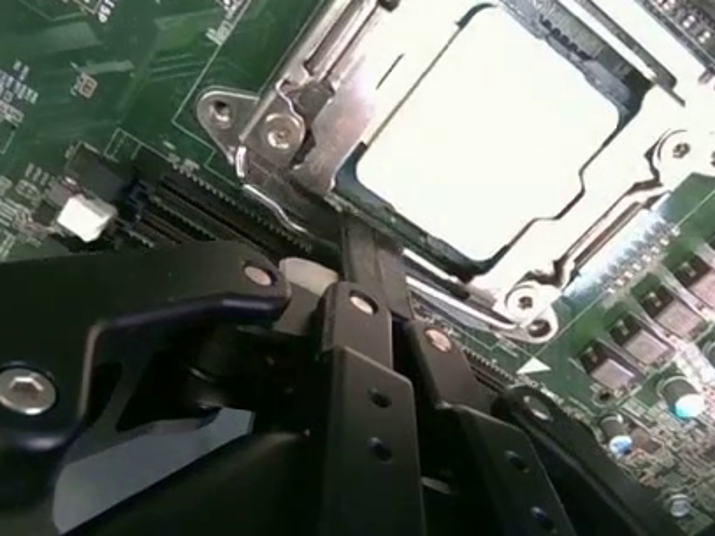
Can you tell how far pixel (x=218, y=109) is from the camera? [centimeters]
15 cm
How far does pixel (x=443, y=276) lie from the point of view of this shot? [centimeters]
17 cm
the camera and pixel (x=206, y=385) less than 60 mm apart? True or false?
false
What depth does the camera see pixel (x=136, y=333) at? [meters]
0.09 m
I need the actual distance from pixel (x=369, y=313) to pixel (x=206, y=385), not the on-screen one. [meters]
0.03 m
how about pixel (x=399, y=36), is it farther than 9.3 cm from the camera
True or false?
true
